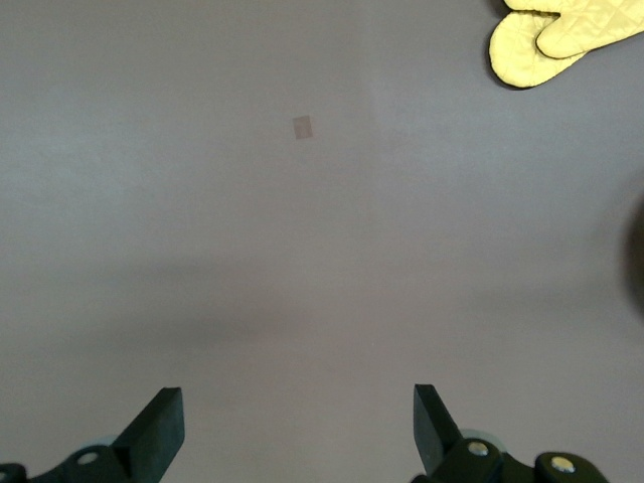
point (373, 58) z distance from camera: 52.8 cm
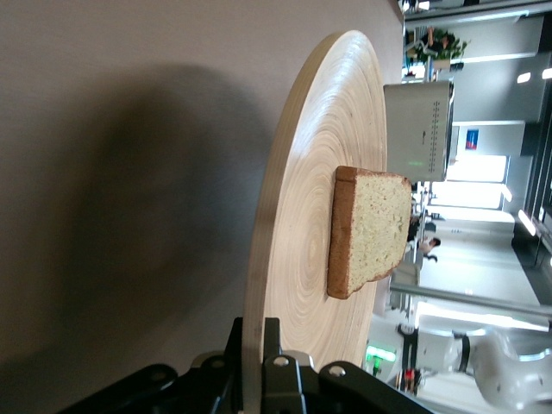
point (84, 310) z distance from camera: 16.0 cm
